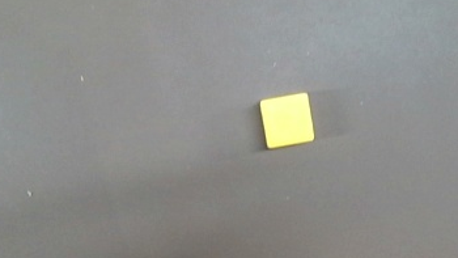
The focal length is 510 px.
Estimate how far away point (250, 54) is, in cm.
55.5
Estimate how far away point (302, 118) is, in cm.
52.8
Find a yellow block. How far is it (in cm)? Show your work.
Position in the image: (285, 114)
Edge pixels: (283, 96), (291, 145)
Size in pixels = sqrt((291 - 283)**2 + (145 - 96)**2) = 50 px
Real size ~ 5.1 cm
Distance = focal length * real size / size in pixels = 510 * 5.1 / 50 = 52.0 cm
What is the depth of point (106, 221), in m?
0.604
